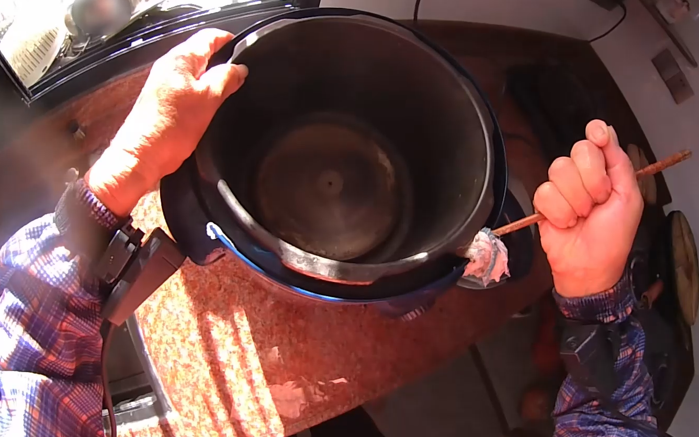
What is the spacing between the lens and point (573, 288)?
0.20 metres

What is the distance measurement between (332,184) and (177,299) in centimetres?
26.6

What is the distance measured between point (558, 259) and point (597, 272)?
0.03m

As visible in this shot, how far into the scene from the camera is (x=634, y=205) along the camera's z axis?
0.16 meters

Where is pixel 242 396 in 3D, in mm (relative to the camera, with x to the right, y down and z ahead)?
(-151, 239, 373)

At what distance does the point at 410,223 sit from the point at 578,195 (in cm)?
22.9

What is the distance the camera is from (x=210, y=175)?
0.644 feet

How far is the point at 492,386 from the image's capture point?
1225 mm

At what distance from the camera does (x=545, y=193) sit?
0.20m

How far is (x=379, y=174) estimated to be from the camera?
0.39 m

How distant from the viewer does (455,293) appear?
479 mm

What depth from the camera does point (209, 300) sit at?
1.318ft

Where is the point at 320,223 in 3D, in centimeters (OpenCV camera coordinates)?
(-3.1, 0.5, 35.4)

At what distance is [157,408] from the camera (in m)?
0.34

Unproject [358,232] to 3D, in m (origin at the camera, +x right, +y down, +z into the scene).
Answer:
(0.011, 0.016, 0.364)
